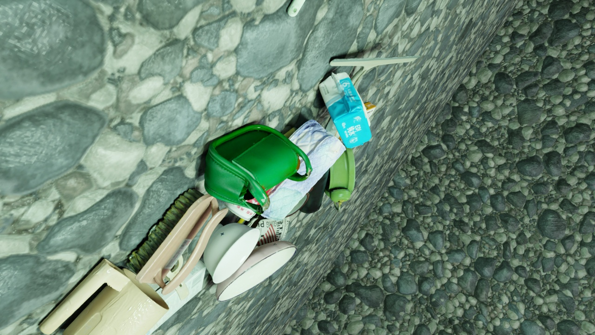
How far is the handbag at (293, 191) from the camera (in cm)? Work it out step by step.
Endpoints: (331, 134), (262, 215)
Physical size ≈ 19.4 cm
Size in pixels = √((331 − 262)² + (215 − 134)²) = 106 px
Focal length ≈ 430 px
Depth = focal length × physical size / size in pixels = 430 × 19.4 / 106 = 78.7 cm
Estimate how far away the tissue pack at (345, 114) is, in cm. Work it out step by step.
Endpoints: (332, 73), (361, 144)
Physical size ≈ 14.2 cm
Size in pixels = √((361 − 332)² + (144 − 73)²) = 77 px
Depth = focal length × physical size / size in pixels = 430 × 14.2 / 77 = 79.3 cm
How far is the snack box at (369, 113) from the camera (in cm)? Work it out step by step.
Endpoints: (334, 135), (375, 105)
Physical size ≈ 12.6 cm
Size in pixels = √((375 − 334)² + (135 − 105)²) = 51 px
Depth = focal length × physical size / size in pixels = 430 × 12.6 / 51 = 106.2 cm
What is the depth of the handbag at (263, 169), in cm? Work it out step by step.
Endpoints: (204, 169), (312, 169)
Physical size ≈ 15.0 cm
Size in pixels = 312 − 204 = 108 px
Depth = focal length × physical size / size in pixels = 430 × 15.0 / 108 = 59.7 cm
